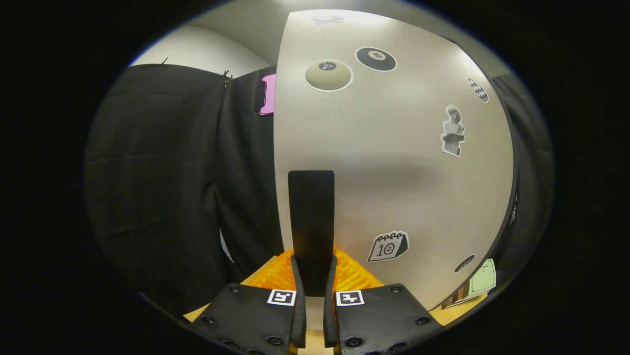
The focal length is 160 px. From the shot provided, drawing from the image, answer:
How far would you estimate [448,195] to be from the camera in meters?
0.119

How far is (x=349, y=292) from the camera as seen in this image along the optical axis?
0.062m

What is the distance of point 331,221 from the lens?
0.106m

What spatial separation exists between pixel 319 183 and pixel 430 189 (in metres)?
0.112

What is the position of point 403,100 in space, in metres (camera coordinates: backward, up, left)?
(-0.113, 0.087, -0.083)

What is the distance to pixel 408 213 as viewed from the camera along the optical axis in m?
0.128

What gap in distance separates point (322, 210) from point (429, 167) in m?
0.111

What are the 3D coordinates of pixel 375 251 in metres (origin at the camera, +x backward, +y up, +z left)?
(-0.137, -0.082, -0.061)

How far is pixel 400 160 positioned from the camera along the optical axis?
0.122 m

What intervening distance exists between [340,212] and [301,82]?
147 mm

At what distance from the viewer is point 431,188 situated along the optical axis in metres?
0.123

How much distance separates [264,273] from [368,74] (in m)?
0.213

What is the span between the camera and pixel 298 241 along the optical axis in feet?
0.356

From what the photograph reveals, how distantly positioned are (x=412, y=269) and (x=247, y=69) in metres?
0.681

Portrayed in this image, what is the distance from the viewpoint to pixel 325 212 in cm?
10.5

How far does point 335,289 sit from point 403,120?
0.520 feet

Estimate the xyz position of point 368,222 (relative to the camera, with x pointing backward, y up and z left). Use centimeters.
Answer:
(-13.2, -4.3, -4.8)

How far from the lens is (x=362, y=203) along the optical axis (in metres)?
0.130
